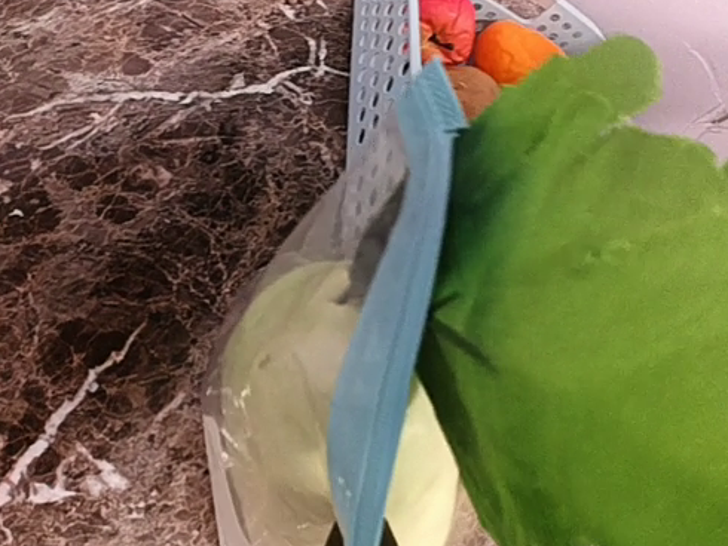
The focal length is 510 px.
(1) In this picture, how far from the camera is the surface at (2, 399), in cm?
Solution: about 16.8 cm
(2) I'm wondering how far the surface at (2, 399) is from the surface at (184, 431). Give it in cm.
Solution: about 8.2 cm
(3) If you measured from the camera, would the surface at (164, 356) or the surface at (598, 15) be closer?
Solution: the surface at (164, 356)
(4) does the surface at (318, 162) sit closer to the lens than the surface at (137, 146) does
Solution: no
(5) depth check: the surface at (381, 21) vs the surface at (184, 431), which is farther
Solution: the surface at (381, 21)
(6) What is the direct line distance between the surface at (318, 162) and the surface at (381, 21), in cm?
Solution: about 9.3 cm
